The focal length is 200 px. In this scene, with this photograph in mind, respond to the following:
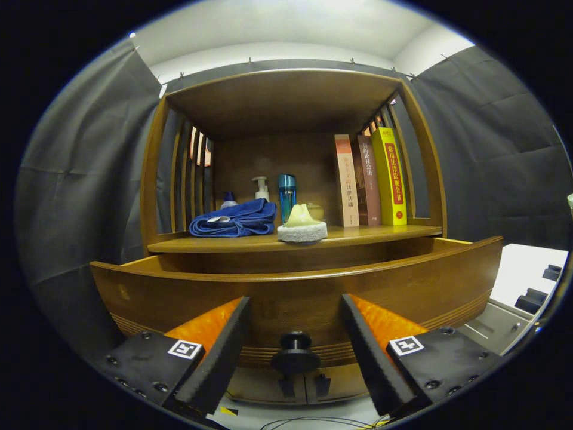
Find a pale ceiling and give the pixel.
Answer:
(287, 30)

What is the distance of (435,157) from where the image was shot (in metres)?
0.281

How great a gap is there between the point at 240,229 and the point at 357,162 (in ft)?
1.265

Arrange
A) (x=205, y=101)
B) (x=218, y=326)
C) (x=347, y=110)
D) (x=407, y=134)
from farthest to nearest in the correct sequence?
(x=407, y=134) > (x=347, y=110) > (x=205, y=101) > (x=218, y=326)

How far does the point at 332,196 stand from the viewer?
68.1cm

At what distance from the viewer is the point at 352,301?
12.9 centimetres

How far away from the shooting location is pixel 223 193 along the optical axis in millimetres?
691

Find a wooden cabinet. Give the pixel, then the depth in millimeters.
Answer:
[287, 101], 460 millimeters

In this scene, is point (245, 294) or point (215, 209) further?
point (215, 209)

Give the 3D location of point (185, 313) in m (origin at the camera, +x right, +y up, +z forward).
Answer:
(-0.099, -0.108, 0.148)

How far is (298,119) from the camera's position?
57.7cm

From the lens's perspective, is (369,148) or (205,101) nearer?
(205,101)

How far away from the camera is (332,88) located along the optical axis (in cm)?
38.7

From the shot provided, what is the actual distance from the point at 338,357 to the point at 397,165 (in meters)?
0.470

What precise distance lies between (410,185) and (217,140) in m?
0.672

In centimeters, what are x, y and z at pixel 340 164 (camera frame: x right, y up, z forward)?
(14.4, 15.7, 49.8)

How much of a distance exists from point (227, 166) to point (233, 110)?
265mm

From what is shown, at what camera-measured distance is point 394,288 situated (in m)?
0.145

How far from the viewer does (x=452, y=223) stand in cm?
89.9
